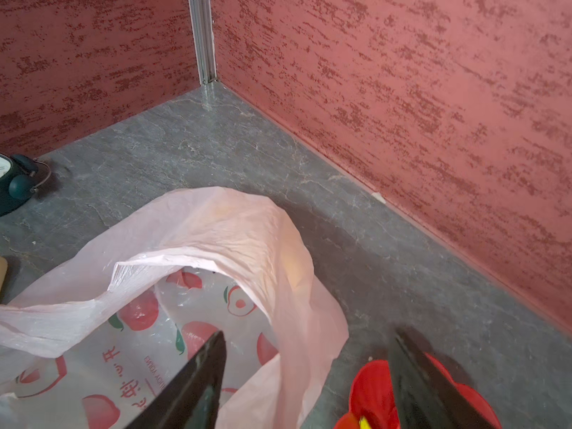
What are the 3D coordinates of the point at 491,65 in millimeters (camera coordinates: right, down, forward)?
(283, -191, 306)

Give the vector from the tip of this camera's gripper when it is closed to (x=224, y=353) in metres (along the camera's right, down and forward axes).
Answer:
(-0.030, 0.004, 0.005)

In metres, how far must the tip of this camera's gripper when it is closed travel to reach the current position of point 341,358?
0.322

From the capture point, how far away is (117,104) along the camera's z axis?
58.1cm

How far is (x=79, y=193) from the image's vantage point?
1.469 ft

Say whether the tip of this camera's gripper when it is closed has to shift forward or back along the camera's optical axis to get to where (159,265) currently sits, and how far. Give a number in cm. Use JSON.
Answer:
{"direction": "forward", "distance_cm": 14.4}

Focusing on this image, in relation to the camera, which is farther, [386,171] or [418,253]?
[386,171]

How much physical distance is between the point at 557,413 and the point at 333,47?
2.260ft

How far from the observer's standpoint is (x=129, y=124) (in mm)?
547

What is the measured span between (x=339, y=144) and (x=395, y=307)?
1.140ft

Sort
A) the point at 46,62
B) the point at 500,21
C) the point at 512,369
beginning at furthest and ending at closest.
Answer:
1. the point at 46,62
2. the point at 512,369
3. the point at 500,21

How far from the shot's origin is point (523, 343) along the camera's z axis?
412 millimetres

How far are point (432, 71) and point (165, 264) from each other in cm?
44.0

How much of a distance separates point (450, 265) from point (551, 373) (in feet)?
0.719

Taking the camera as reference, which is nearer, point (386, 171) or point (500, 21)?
point (500, 21)

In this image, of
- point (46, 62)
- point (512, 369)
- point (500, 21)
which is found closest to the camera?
point (500, 21)

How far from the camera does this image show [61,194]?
44.2 centimetres

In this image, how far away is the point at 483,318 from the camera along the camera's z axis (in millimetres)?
427

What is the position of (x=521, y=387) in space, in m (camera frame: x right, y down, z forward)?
(0.390, 0.267, 0.375)

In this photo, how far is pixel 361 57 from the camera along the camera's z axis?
16.24 inches

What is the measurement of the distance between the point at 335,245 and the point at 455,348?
25.9cm

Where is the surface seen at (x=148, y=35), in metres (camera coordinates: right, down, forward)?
(-0.297, -0.367, 0.542)

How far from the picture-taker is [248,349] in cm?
35.4

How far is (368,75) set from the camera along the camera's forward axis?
1.387ft

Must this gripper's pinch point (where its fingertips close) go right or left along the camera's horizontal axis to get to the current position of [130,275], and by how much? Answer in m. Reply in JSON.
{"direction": "left", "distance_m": 0.149}

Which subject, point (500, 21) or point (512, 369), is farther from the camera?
point (512, 369)

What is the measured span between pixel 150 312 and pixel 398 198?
0.511 metres
